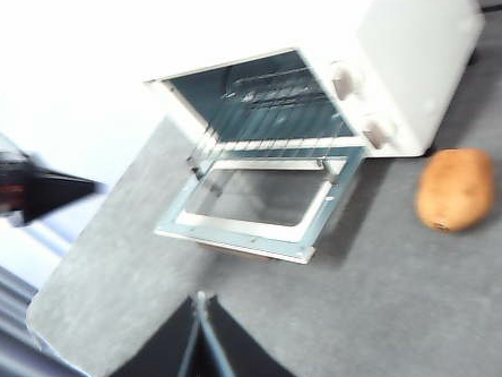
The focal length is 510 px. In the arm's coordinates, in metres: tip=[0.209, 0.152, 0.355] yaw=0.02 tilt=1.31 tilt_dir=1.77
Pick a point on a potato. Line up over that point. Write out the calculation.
Potato: pixel (455, 189)
Going straight down, the gripper lands: below the picture
Error right in the picture ≈ 0.092 m
Error up in the picture ≈ 0.281 m
Picture right, in the arm's axes = (cos(yaw), sin(yaw)) = (cos(0.02), sin(0.02)) = (1.000, 0.020)
Picture up, in the arm's axes = (-sin(yaw), cos(yaw)) = (-0.020, 1.000)
Move = error right × picture right + error up × picture up = 0.092 × (1.000, 0.020) + 0.281 × (-0.020, 1.000) = (0.086, 0.283) m
New position = tip + move = (0.209, 0.152) + (0.086, 0.283) = (0.295, 0.435) m
Length of the move = √(0.086² + 0.283²) = 0.296 m
Lined up before moving (within 0.02 m)? 0.296 ≥ 0.02, so no
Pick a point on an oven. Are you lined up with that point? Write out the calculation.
Oven: pixel (399, 41)
Going straight down, the gripper lands: below the picture
Error right in the picture ≈ 0.110 m
Error up in the picture ≈ 0.396 m
Picture right, in the arm's axes = (cos(yaw), sin(yaw)) = (cos(0.02), sin(0.02)) = (1.000, 0.020)
Picture up, in the arm's axes = (-sin(yaw), cos(yaw)) = (-0.020, 1.000)
Move = error right × picture right + error up × picture up = 0.110 × (1.000, 0.020) + 0.396 × (-0.020, 1.000) = (0.102, 0.398) m
New position = tip + move = (0.209, 0.152) + (0.102, 0.398) = (0.311, 0.550) m
Length of the move = √(0.102² + 0.398²) = 0.411 m
Lined up (within 0.02 m)? 0.411 ≥ 0.02, so no
